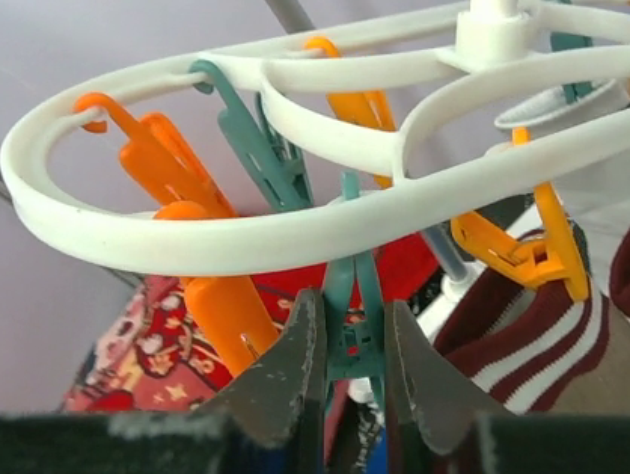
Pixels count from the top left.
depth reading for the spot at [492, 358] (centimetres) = 17.3
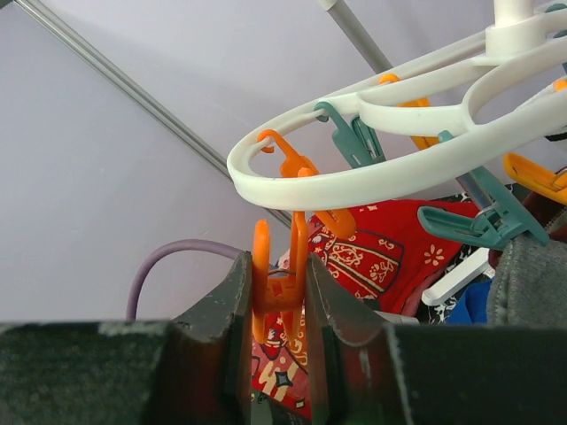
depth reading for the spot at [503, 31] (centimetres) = 18.1
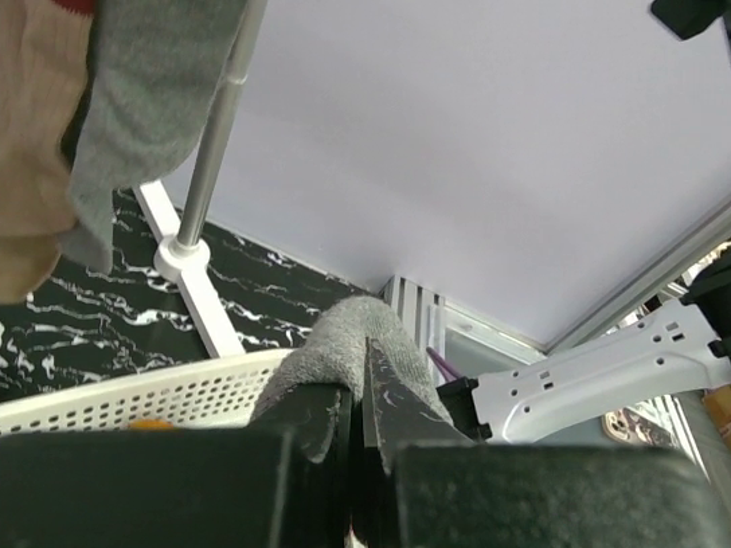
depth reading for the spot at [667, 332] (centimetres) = 40.2
